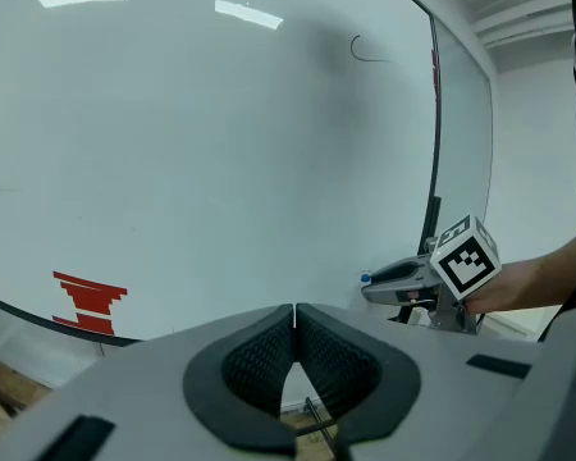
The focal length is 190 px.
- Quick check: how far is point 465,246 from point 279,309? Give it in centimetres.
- 21.8 cm.
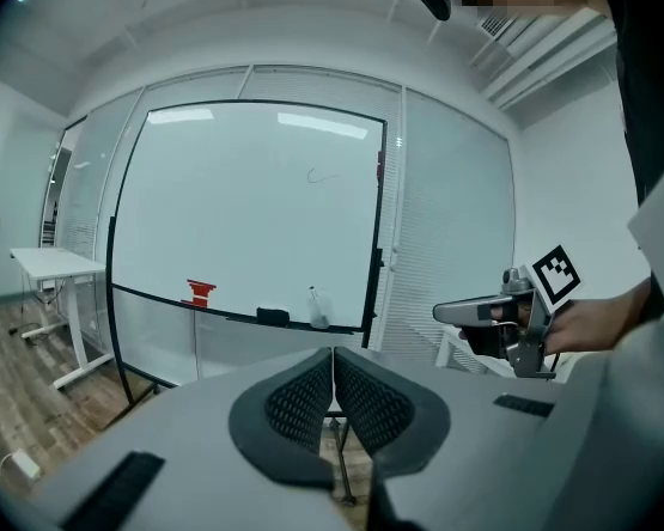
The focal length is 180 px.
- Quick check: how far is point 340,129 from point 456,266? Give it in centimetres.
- 104.9 cm.
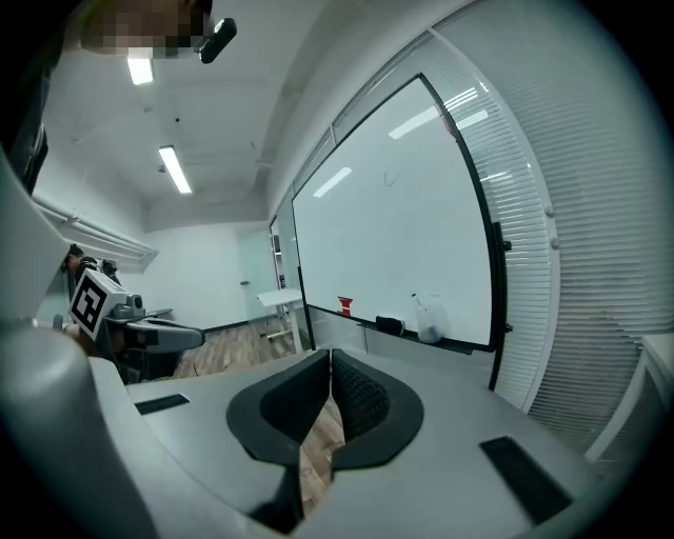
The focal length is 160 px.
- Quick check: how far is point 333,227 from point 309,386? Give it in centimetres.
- 80.9 cm.
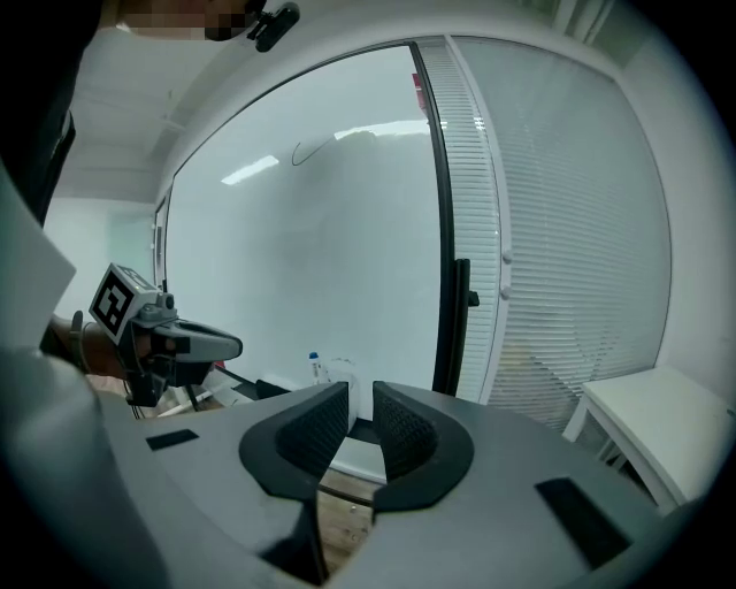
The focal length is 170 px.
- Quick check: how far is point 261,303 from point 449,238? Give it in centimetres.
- 39.3 cm.
